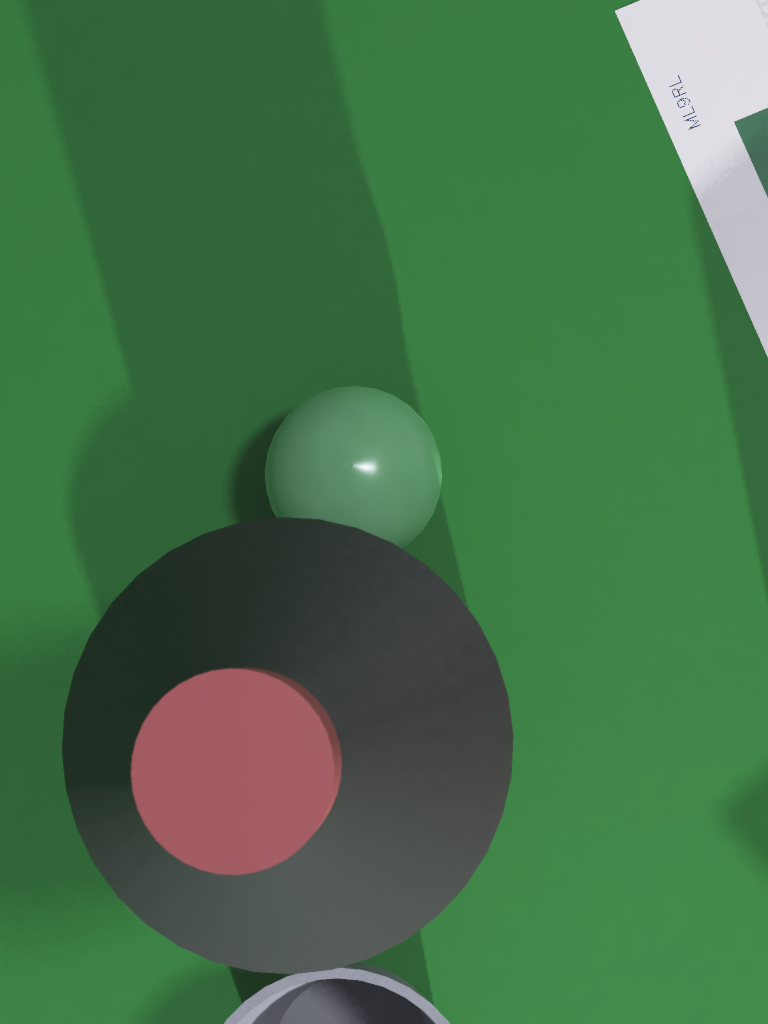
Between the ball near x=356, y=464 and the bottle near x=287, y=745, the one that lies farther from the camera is the ball.
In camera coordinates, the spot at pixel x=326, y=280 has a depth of 22.2 inches.
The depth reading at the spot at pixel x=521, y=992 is 21.3 inches.
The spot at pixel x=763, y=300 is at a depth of 22.0 inches.
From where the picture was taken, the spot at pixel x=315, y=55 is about 22.5 inches away.
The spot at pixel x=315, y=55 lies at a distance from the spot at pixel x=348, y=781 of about 14.4 inches.
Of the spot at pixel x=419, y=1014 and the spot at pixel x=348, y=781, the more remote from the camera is the spot at pixel x=419, y=1014.
